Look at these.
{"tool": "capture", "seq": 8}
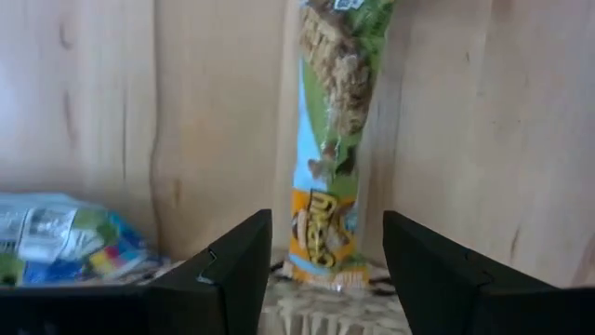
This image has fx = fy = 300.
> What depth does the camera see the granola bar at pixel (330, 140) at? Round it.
around 4in
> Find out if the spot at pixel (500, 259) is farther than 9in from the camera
nope
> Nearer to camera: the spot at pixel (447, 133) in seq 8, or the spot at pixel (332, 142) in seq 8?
the spot at pixel (332, 142) in seq 8
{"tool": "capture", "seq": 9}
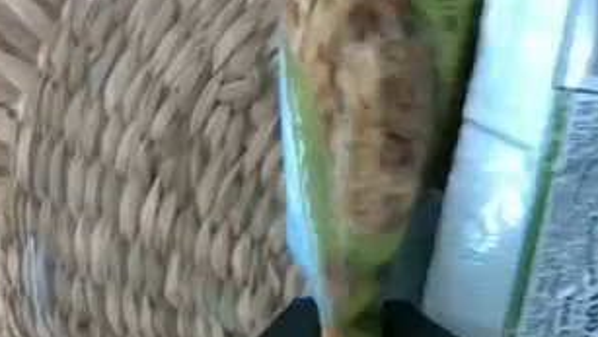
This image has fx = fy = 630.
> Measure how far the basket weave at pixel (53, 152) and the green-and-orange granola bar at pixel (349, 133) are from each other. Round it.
around 3in
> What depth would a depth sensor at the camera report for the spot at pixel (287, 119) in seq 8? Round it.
around 5in
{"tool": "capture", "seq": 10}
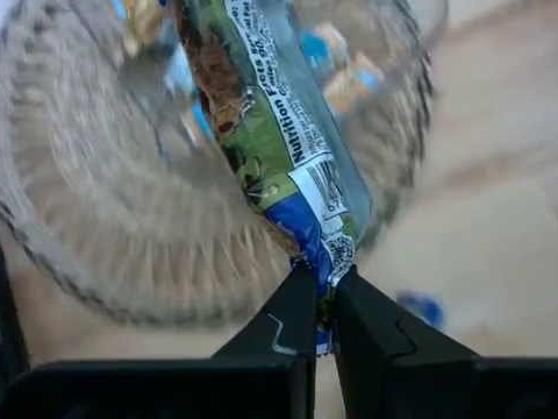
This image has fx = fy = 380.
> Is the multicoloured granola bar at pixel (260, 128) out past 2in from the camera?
yep
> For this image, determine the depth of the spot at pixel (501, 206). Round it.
around 11in
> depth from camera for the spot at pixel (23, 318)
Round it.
around 12in
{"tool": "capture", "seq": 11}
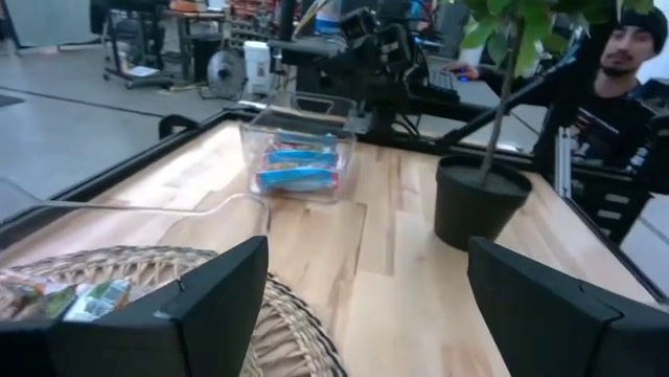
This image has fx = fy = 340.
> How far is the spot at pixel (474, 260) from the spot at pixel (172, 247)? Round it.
around 13in
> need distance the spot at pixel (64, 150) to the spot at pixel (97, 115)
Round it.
around 27in
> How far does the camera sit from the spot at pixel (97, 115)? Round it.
around 108in
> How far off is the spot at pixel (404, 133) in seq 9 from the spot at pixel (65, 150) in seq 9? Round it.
around 3in
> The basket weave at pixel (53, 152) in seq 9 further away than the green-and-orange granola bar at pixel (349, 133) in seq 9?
yep
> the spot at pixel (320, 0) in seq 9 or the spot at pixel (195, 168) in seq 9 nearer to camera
the spot at pixel (320, 0) in seq 9
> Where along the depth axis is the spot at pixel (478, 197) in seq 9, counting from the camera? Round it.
around 4in
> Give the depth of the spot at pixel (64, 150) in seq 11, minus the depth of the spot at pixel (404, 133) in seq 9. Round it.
83in
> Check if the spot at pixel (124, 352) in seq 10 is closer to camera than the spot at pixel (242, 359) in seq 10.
nope
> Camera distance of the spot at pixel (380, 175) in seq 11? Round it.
around 20in
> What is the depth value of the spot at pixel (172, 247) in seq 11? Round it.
around 13in
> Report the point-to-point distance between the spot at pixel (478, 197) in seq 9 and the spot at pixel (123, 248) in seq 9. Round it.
around 3in
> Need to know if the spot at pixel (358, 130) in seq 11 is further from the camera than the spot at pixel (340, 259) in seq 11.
yep
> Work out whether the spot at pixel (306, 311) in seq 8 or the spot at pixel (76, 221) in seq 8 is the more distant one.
the spot at pixel (306, 311) in seq 8
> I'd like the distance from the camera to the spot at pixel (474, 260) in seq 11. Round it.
around 4in
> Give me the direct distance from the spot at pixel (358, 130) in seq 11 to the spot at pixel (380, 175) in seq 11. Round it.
around 6in
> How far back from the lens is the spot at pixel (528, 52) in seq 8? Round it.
around 5in
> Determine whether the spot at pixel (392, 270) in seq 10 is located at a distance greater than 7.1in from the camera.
yep
